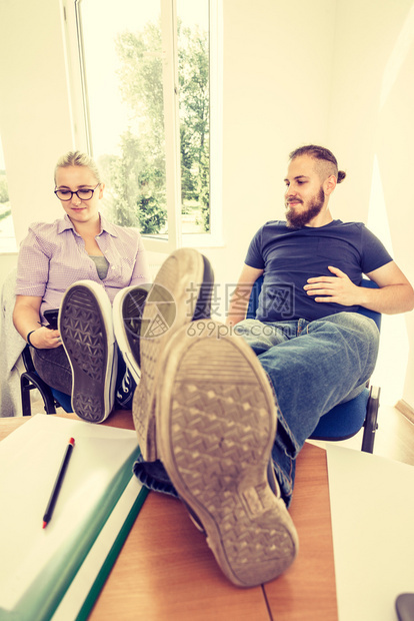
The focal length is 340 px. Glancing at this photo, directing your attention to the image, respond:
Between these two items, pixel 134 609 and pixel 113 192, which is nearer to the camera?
pixel 134 609

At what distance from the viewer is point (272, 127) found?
260 centimetres

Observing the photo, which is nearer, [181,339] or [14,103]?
[181,339]

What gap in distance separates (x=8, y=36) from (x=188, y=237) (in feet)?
6.09

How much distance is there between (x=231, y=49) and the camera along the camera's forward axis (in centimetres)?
243

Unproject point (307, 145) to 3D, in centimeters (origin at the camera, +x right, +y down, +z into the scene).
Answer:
(47, -76, 159)

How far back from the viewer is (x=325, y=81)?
8.33 feet

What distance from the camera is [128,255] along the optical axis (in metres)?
1.49

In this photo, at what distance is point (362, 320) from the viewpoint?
110cm

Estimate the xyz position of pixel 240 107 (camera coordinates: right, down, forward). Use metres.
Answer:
(0.25, -1.50, 2.55)

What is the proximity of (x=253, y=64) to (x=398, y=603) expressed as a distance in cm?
296

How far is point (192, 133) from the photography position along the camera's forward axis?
2.86 metres

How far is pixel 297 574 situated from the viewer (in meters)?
0.54

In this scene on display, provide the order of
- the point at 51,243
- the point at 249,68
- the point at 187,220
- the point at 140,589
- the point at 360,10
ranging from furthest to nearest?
1. the point at 187,220
2. the point at 249,68
3. the point at 360,10
4. the point at 51,243
5. the point at 140,589

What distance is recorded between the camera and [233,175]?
106 inches

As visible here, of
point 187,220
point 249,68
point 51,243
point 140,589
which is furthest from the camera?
point 187,220

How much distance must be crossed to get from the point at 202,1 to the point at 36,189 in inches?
73.4

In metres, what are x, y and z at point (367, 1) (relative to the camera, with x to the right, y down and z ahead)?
(0.94, -1.82, 2.02)

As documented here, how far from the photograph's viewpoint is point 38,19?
7.77ft

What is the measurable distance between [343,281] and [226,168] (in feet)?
5.62

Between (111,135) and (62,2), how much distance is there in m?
0.87

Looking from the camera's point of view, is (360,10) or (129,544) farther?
(360,10)

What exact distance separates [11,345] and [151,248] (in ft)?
4.19
